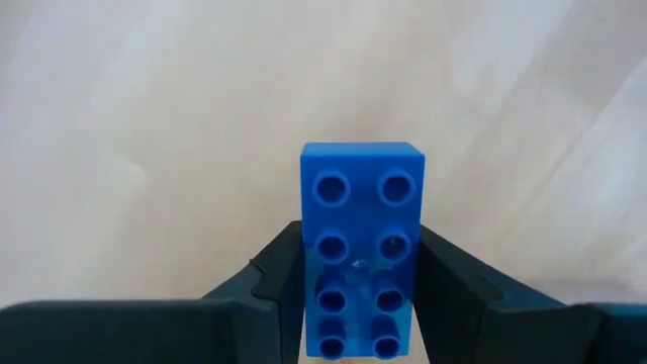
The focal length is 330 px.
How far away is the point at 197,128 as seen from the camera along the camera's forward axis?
0.173 m

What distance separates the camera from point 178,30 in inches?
6.60

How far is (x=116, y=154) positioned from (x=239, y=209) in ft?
0.233

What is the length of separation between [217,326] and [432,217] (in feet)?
0.523

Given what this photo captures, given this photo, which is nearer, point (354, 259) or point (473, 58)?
point (354, 259)

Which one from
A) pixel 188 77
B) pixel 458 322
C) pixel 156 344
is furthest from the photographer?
pixel 188 77

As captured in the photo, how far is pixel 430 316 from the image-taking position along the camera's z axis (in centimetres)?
8.8

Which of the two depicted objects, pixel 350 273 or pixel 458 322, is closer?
pixel 458 322

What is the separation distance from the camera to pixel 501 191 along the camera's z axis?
18.3cm

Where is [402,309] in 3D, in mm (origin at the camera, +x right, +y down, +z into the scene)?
(23, 38, 99)

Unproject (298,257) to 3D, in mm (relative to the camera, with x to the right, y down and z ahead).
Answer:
(-7, 19, 86)

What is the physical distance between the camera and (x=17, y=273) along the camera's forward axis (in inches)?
6.97

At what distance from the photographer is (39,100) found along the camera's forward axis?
168 mm

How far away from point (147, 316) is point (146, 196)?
6.36 inches

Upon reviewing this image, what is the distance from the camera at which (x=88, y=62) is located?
16.7 cm

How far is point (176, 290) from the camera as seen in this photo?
0.182m

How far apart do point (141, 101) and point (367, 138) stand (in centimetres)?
12.1
